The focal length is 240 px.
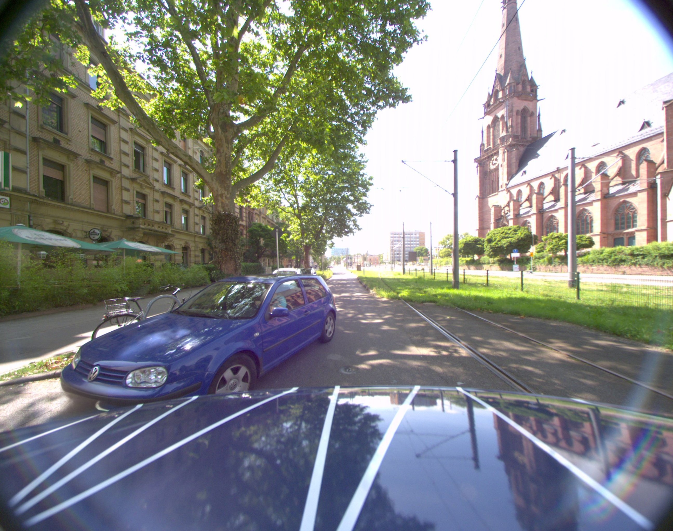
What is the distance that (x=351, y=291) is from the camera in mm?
14826

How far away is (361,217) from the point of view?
28.3 metres

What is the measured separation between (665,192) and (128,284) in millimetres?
50656

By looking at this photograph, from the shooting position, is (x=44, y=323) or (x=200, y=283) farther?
(x=200, y=283)

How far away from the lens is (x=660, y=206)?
27358mm

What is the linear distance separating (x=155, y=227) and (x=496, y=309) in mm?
22600

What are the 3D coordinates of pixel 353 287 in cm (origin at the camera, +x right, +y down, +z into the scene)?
(120, 145, 1802)

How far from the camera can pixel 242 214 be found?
38.1m

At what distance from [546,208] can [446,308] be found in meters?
56.7

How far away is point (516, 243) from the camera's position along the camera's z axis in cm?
3866

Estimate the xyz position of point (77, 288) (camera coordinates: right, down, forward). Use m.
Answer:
(-9.45, 0.75, 8.59)

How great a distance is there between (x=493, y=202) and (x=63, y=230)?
80.6m

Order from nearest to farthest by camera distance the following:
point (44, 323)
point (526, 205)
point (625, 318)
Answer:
point (625, 318), point (44, 323), point (526, 205)

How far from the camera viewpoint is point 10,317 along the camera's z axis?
6.77 metres

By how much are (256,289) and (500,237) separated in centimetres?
4850

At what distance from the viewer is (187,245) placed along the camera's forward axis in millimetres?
24059

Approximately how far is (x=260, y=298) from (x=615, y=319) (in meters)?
9.13

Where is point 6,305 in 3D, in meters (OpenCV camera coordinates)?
(-9.50, 1.07, 6.76)

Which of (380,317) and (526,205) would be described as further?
(526,205)

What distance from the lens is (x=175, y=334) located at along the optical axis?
283 centimetres

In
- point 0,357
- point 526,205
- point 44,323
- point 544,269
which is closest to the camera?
point 0,357

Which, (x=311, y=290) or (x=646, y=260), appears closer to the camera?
(x=311, y=290)

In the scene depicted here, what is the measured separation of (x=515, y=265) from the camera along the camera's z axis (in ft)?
117
